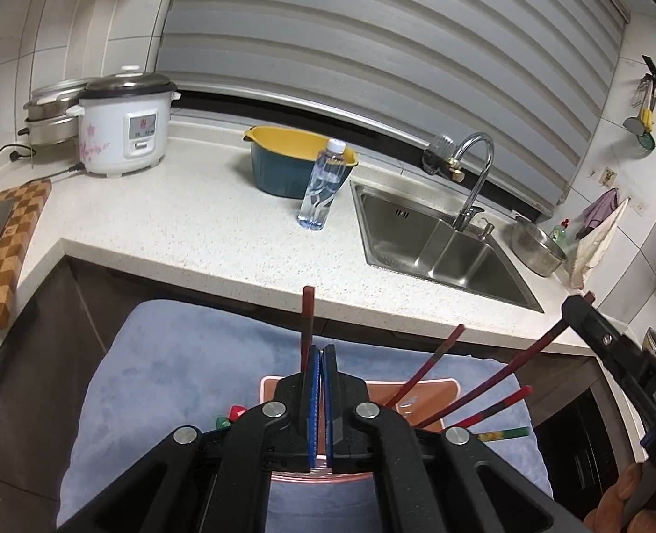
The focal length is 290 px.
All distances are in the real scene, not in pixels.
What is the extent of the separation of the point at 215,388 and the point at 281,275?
0.200 m

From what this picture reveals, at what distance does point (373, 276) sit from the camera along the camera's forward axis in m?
0.512

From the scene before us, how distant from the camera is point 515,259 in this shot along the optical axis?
878 mm

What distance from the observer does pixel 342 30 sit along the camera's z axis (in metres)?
0.647

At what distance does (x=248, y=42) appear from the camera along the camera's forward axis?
656 millimetres

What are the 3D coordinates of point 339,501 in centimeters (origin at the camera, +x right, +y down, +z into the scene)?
(1.5, 26.5, 24.5)

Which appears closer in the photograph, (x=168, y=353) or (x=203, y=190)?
(x=168, y=353)

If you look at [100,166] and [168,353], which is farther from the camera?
[100,166]

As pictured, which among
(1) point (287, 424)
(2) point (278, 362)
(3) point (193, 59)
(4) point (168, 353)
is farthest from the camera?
(3) point (193, 59)

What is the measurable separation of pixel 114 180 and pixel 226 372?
20.59 inches

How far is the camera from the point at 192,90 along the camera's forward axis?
762mm

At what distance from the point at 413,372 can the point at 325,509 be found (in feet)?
0.848

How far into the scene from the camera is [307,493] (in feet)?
0.807

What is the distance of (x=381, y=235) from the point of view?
0.937 meters

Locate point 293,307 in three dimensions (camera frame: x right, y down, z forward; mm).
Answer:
(-52, 63, 436)

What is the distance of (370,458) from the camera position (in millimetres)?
65

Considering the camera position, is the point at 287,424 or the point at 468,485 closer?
the point at 468,485

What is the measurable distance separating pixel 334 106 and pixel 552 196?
1.019 meters

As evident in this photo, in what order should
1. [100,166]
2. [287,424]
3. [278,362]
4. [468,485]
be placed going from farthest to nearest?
[100,166], [278,362], [287,424], [468,485]

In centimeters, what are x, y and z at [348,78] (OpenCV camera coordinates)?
(6.6, -58.0, 75.1)

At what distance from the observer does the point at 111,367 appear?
28.6 centimetres

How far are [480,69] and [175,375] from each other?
1.137 m

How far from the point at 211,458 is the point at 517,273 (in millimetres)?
983
